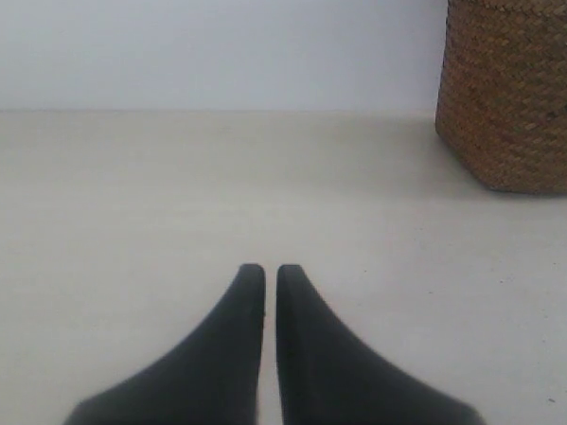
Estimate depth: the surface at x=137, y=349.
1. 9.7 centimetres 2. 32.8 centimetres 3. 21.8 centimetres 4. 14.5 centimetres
2
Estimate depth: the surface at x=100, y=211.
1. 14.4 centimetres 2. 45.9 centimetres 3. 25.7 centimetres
2
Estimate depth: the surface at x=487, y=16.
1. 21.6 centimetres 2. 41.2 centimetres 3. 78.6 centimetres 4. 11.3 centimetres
2
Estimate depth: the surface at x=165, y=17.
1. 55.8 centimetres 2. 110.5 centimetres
1
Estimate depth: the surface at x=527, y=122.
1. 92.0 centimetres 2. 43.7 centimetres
2
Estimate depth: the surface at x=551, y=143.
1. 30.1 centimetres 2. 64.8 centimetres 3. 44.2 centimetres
3
